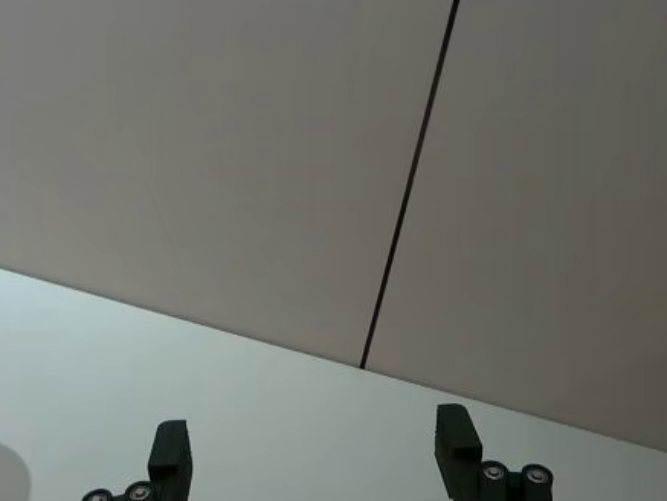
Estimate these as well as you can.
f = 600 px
What depth would a depth sensor at the camera report for point (397, 148)? Round it. Don't use digits. -> Forty-five centimetres.
What's the 3D distance point (219, 289) to point (29, 58)? Round it. Don't use digits. -> Twenty-four centimetres.
distance from camera to point (316, 330)? Round it. Don't use digits. -> Fifty-three centimetres.
How far away does point (516, 433) sit from the point where this was shot? Round it. Don't use digits. -> Fifty centimetres.
How far off is point (219, 289) from whoever took this picture? Round it. Don't use digits. -> Fifty-three centimetres.
Estimate the camera's range to point (25, 203). Round it. Don't use digits. -> Fifty-three centimetres.
Depth of point (215, 112) from the viewer? Round it. Don't use digits. -> Forty-six centimetres.
the camera and point (29, 58) less than 90 centimetres apart? -> Yes.
